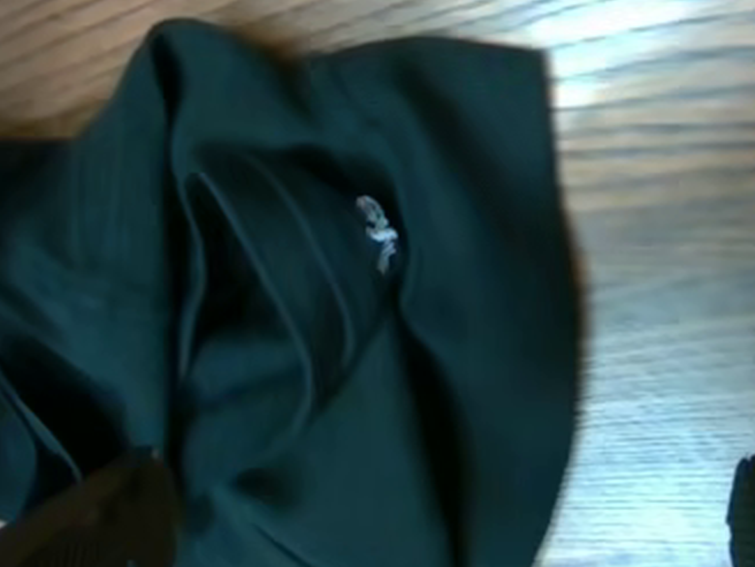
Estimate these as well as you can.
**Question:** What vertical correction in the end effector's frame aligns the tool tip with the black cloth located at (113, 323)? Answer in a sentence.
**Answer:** Go 4.8 cm down.

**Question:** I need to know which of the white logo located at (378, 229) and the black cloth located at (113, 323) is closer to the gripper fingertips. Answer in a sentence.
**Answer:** That's the white logo.

